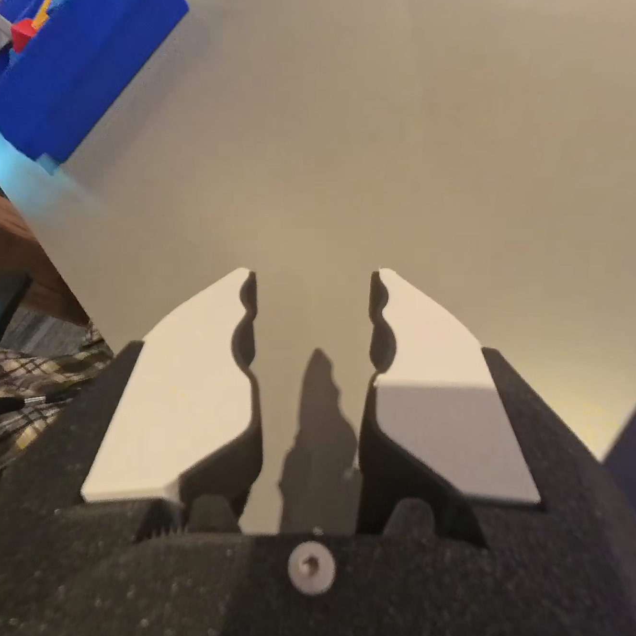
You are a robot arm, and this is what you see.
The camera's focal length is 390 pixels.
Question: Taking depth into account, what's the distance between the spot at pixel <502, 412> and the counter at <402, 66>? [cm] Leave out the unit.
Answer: 33.0

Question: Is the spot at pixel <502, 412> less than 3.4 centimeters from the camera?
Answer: No

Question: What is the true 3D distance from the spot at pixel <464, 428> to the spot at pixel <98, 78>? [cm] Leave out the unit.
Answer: 58.3

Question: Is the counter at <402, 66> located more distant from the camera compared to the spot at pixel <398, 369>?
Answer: Yes

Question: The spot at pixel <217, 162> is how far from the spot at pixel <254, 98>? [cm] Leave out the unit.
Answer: 7.7

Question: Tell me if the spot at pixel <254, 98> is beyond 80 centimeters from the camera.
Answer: No

